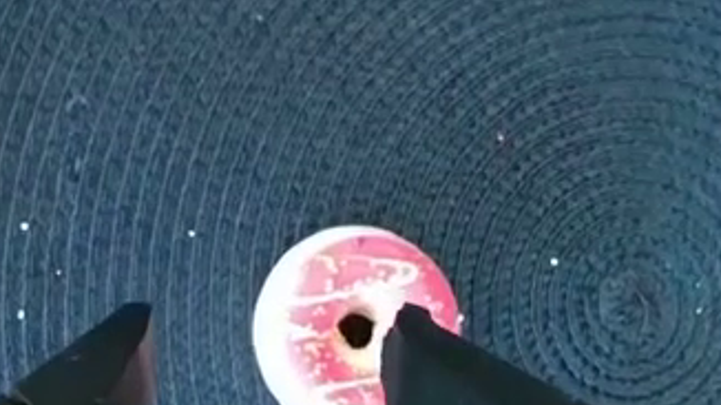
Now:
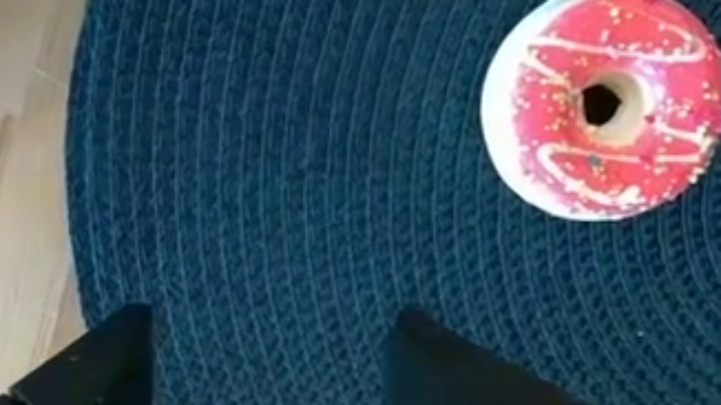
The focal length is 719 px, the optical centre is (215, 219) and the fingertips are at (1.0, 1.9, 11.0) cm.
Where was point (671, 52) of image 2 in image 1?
[389, 279]
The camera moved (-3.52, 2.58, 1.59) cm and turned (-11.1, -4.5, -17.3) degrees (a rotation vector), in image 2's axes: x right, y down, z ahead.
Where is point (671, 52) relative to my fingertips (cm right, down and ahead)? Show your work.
In image 1: (389, 279)
Lens distortion: small
With the camera's turn undone = (389, 279) rotated by (11.1, 4.5, 17.3) degrees = (443, 200)
Parallax in x = 443 - 671 = -228 px
Pixels from centre = 443 - 215 = 228 px
Depth = (focal length · move right - pixels from centre · move ahead) / parallax = (719 · (-3.52) - 228 · 1.59) / (-228) = (-2530.88 - 362.52) / (-228) = -2893.4 / (-228) = 12.7 cm
Right of the camera ≈ 8.2 cm
Down from the camera ≈ -3.0 cm
Offset = (right, down, depth) - fingertips = (8.2, -3.0, 12.7) - (1.0, 1.9, 11.0) = (7.2, -4.9, 1.7) cm
Between the fingers? no
